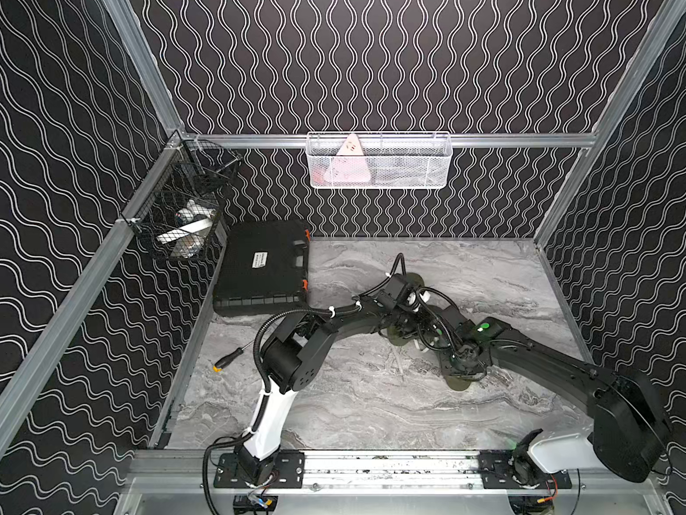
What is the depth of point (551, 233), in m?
1.21
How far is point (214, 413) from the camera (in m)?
0.84
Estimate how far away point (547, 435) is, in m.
0.63
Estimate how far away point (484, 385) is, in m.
0.89
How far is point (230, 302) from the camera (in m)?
0.97
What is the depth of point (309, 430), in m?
0.82
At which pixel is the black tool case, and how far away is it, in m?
(265, 267), 1.059 m
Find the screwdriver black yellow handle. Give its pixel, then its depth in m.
(218, 367), 0.905 m
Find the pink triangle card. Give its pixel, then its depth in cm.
(347, 166), 88.4 cm
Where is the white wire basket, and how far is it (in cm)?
(329, 169), 89.4 cm
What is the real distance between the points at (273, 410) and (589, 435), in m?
0.51
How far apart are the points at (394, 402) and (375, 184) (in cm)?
59.4
